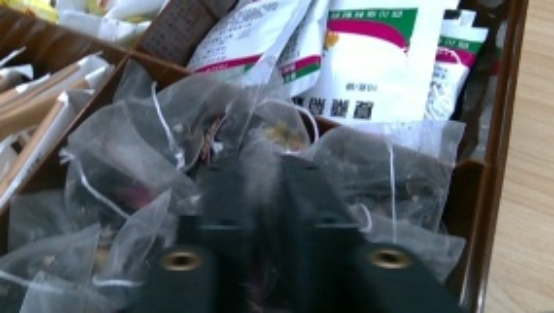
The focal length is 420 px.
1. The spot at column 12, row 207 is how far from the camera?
approximately 4.7 inches
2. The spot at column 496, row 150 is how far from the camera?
approximately 5.7 inches
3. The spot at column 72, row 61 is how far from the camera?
approximately 6.4 inches
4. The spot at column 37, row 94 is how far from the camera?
approximately 5.5 inches
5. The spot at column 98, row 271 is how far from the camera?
approximately 4.4 inches
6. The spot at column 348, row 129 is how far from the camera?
approximately 5.6 inches
